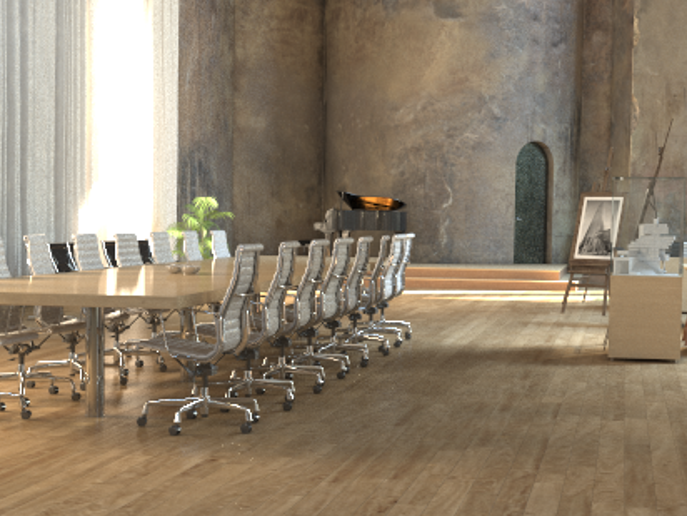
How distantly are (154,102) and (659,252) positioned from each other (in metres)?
8.44

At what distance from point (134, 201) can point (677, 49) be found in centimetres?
806

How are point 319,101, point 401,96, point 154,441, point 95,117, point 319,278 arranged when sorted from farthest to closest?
1. point 319,101
2. point 401,96
3. point 95,117
4. point 319,278
5. point 154,441

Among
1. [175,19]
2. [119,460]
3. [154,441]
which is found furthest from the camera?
[175,19]

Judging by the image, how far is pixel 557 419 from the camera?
28.3 feet

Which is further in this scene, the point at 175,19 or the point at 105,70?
the point at 175,19

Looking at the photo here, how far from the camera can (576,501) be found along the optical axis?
20.1 feet

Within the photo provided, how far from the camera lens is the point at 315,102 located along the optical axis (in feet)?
94.8

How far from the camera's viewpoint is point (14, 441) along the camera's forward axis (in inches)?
296

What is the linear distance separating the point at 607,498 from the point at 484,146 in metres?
20.9

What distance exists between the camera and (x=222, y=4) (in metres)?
27.0

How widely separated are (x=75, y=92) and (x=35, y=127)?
1435 mm

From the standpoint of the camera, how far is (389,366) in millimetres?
11587

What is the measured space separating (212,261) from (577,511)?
7.61 metres

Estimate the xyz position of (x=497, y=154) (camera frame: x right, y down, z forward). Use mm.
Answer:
(2829, -1886, 26927)

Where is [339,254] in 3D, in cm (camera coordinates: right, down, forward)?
(-3, -2, 1072)

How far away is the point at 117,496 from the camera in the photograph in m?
6.10

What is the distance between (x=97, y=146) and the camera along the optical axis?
20.2 meters

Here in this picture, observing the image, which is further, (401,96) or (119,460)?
(401,96)

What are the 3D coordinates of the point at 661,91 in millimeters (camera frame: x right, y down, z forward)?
(4283, -2241, 19810)

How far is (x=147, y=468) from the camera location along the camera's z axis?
679 centimetres

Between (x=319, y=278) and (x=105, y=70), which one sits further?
(x=105, y=70)

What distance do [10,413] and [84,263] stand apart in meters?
2.42
